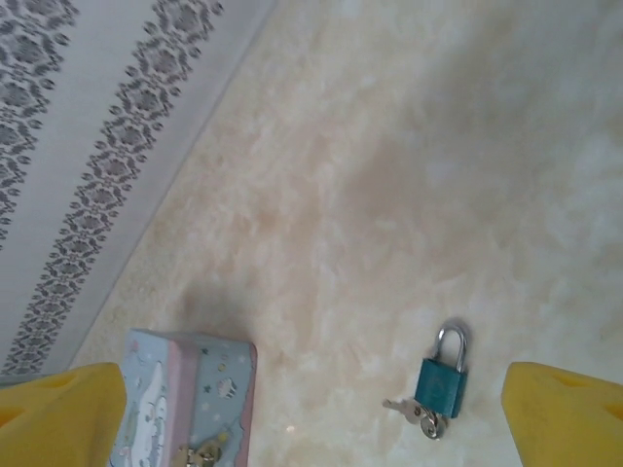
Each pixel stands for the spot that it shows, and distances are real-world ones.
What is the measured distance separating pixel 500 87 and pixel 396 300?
14.3cm

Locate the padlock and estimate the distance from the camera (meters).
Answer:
[440, 384], 0.207 meters

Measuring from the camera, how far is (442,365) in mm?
211

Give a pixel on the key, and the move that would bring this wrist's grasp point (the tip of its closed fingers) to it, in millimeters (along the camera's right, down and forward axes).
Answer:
(418, 413), offset (62, 68, 130)

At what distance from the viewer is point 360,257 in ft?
0.912

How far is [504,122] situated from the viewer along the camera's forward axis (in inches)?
8.55

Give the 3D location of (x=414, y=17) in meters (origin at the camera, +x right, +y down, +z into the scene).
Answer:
(0.076, -0.164, 0.281)

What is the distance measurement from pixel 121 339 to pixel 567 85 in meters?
0.654

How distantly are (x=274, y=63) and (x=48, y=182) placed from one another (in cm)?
37.5

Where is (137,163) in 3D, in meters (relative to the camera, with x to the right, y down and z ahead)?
(-0.260, -0.110, 0.570)

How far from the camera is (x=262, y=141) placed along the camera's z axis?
405mm

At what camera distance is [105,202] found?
1.964ft

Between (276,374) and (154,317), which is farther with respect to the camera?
(154,317)

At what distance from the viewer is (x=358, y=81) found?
31.4cm

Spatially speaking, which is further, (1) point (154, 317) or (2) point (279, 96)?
(1) point (154, 317)

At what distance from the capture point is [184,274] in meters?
0.485

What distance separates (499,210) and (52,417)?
21.3 cm

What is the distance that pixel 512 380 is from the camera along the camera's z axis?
0.090 metres

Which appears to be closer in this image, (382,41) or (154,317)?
(382,41)
